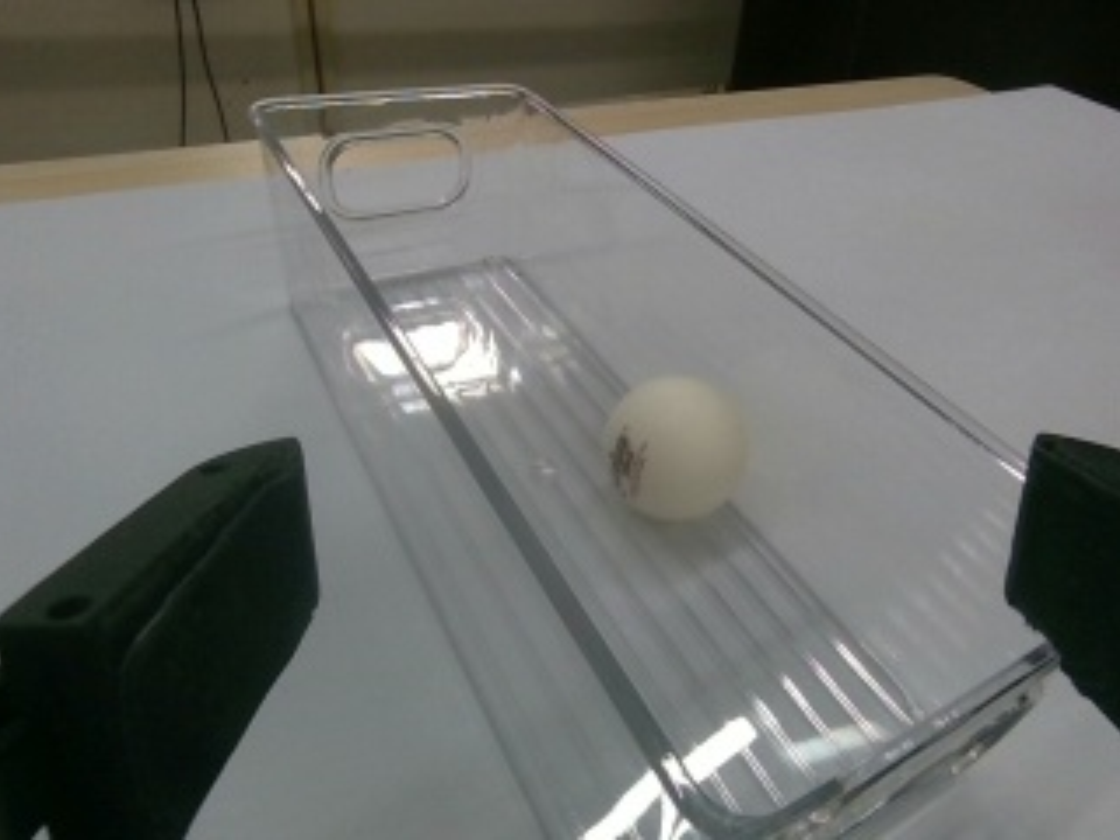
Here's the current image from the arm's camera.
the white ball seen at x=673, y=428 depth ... 8 in
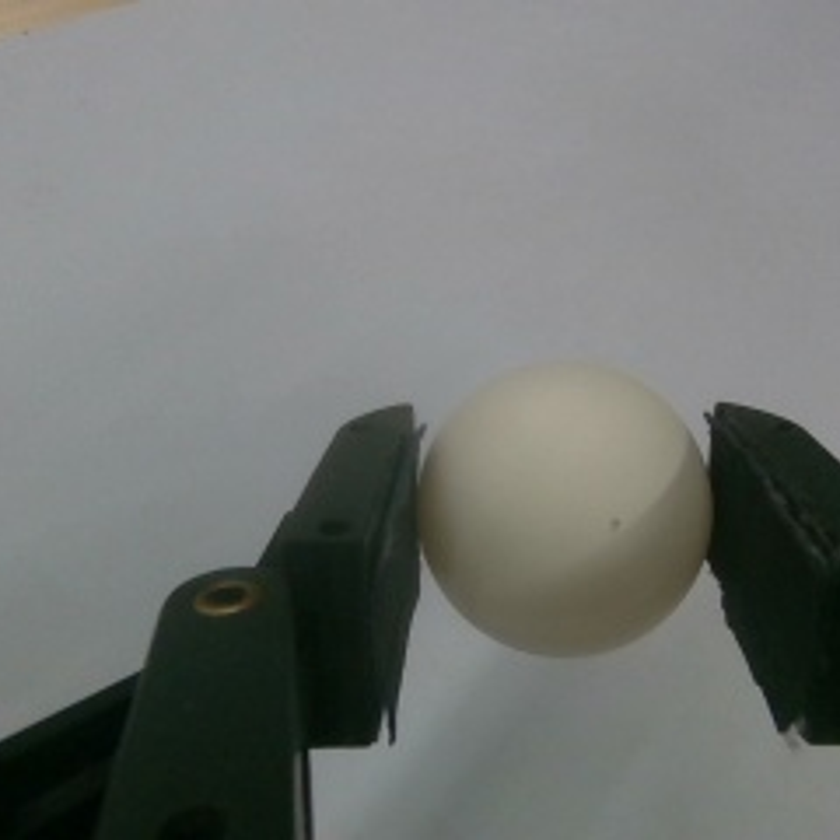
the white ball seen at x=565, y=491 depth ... 3 in
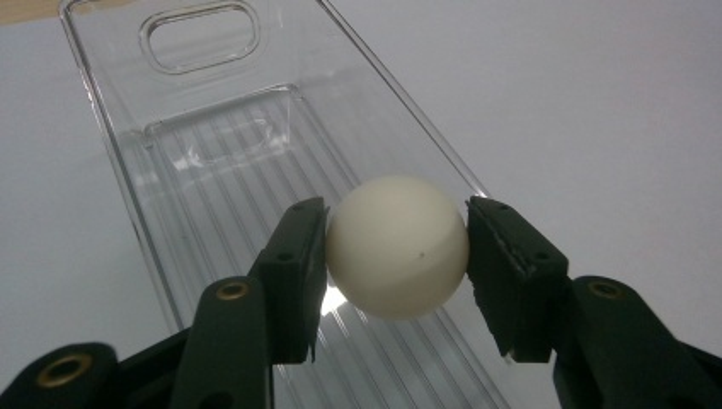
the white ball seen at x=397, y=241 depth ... 3 in
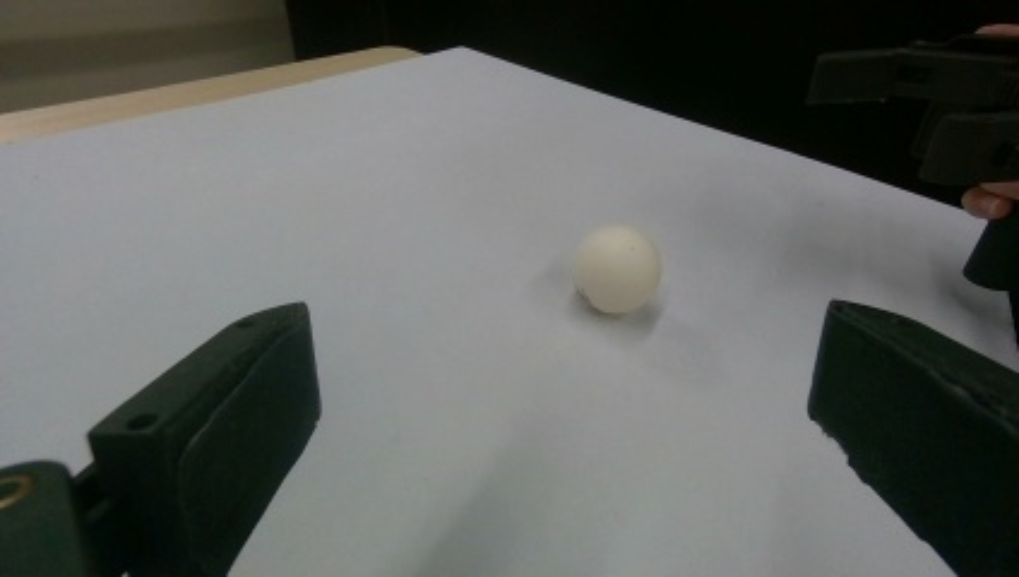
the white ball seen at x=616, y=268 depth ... 9 in
